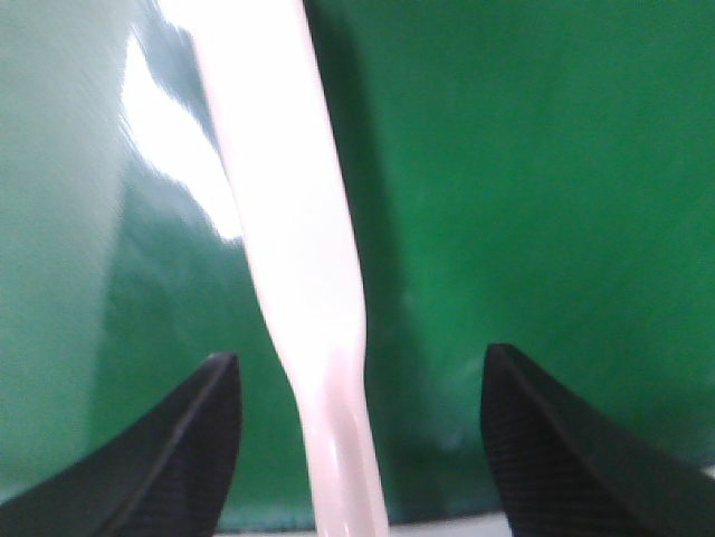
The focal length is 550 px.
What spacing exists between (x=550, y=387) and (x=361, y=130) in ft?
0.555

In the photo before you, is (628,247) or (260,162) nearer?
(260,162)

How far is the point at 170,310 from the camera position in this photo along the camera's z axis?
24.9 cm

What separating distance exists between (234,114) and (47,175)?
0.358 feet

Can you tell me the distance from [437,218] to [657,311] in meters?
0.108

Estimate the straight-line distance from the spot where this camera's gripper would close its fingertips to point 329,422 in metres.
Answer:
0.073

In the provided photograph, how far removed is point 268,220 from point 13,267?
13.5 cm

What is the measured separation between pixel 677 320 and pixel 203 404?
23.2cm

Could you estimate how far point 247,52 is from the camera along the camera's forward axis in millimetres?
188

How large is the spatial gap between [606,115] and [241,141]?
0.524 ft

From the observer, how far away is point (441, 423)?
253 millimetres

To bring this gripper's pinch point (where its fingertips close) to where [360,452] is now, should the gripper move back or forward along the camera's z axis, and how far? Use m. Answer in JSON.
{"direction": "forward", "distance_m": 0.069}

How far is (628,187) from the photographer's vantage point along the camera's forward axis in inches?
9.72

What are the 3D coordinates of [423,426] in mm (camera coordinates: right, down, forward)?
(29, 81, 253)

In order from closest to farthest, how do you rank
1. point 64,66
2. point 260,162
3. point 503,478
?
point 503,478, point 260,162, point 64,66

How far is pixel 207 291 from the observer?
249mm

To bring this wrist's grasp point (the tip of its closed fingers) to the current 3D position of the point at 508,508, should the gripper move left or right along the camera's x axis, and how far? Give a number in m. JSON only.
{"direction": "right", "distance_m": 0.027}

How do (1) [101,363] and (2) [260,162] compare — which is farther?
(1) [101,363]

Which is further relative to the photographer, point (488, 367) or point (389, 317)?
point (389, 317)

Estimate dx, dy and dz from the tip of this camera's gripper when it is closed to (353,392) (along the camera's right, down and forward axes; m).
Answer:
(-0.002, 0.019, 0.069)

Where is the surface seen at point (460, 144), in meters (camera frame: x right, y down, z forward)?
(0.045, -0.046, 0.245)

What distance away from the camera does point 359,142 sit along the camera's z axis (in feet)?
0.800

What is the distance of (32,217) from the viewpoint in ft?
0.807

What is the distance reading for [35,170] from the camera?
24.4 cm

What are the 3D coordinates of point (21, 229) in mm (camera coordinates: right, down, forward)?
(-150, -9, 246)

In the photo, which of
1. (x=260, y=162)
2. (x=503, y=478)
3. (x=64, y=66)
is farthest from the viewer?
(x=64, y=66)

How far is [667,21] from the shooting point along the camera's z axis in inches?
9.51
